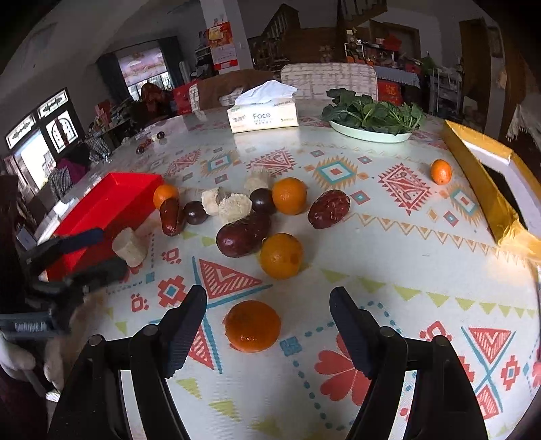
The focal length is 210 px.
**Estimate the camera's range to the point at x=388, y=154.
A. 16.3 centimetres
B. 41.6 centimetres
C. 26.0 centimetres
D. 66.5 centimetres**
C. 26.0 centimetres

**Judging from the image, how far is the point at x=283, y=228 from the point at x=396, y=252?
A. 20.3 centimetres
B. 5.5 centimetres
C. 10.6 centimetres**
C. 10.6 centimetres

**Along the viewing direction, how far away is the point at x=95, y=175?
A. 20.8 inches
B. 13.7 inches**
A. 20.8 inches

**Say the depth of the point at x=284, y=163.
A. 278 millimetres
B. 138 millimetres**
A. 278 millimetres

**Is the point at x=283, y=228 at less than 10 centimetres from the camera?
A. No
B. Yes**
A. No

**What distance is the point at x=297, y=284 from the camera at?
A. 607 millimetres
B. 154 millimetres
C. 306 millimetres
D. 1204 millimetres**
B. 154 millimetres

